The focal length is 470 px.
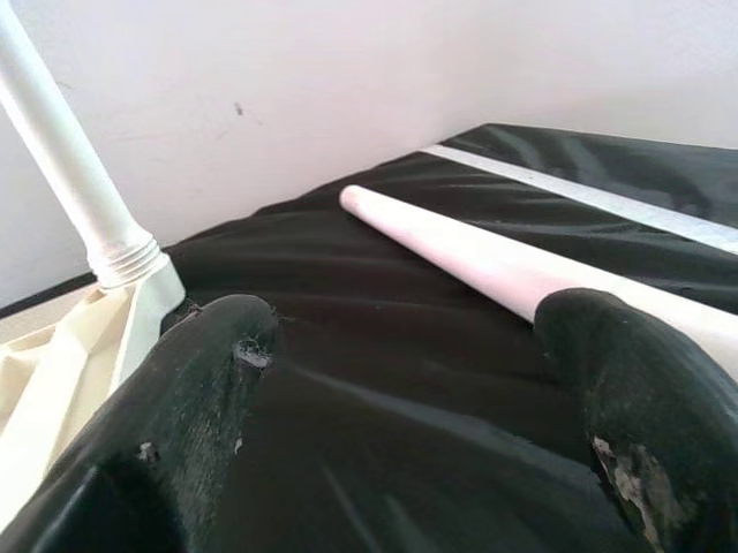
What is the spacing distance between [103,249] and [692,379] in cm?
30.5

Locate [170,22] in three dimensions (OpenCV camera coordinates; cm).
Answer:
(-20.2, -25.0, 46.5)

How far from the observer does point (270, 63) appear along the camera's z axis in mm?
503

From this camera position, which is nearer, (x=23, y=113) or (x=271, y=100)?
(x=23, y=113)

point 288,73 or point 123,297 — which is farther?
point 288,73

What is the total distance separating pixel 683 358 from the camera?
6.6 cm

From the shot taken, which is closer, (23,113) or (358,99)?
(23,113)

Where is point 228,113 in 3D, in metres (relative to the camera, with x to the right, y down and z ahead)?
(-0.154, -0.172, 0.506)

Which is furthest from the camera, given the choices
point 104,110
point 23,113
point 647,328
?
point 104,110

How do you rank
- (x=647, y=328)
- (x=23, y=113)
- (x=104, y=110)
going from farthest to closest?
1. (x=104, y=110)
2. (x=23, y=113)
3. (x=647, y=328)

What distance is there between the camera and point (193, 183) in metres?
0.514

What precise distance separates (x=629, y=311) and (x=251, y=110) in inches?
19.71

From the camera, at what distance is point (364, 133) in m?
0.555

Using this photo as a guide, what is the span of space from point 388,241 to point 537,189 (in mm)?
130

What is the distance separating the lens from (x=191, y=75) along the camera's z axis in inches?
19.11

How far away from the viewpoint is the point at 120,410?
6.0 cm

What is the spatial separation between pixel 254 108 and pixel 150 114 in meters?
0.106

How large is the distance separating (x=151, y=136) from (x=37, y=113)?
25.5 centimetres

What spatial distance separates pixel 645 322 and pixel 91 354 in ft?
1.043

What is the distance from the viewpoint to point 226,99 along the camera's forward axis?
501mm

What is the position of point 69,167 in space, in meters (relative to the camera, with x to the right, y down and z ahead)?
(-0.170, -0.059, 0.262)

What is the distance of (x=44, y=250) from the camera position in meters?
0.476

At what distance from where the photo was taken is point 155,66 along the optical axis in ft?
1.554
